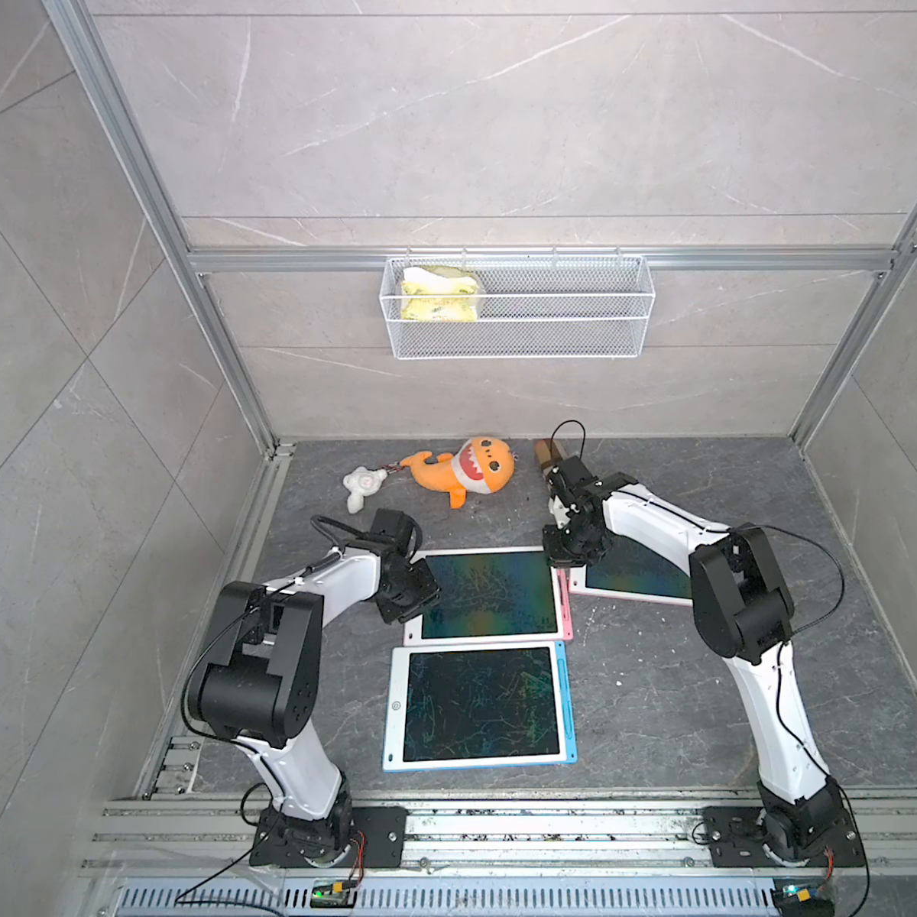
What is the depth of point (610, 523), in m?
0.761
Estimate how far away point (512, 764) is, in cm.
81.2
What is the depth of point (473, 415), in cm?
120.8
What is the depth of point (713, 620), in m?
0.607
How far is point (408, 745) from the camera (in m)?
0.825
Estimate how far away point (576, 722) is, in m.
0.847
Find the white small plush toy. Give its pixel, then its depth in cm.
(361, 484), 110.0 cm
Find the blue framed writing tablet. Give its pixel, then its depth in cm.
(455, 706), 86.0 cm
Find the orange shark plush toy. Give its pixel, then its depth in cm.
(480, 464), 106.9 cm
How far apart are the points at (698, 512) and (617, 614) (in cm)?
29.1
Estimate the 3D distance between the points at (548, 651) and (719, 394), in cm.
65.7
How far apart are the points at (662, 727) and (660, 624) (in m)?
0.169
